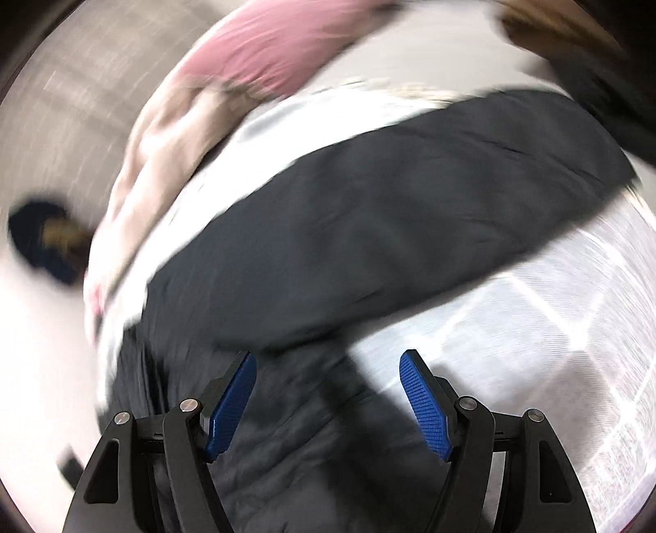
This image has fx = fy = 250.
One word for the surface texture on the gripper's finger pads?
Ridged

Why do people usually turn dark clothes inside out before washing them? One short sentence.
It helps keep the outside from fading.

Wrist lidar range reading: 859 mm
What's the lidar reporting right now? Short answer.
859 mm

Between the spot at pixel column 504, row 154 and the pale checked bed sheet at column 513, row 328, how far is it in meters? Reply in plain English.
They're about 0.136 meters apart.

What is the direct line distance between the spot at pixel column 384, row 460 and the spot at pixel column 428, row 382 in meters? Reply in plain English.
Estimated: 0.069 meters.

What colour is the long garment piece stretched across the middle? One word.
Black

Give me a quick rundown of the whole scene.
A two-fingered gripper is held over a dark piece of clothing spread on light, patterned fabric. A pink and cream cloth lies behind it at the upper left, and a small dark item sits on the pale surface at the far left.

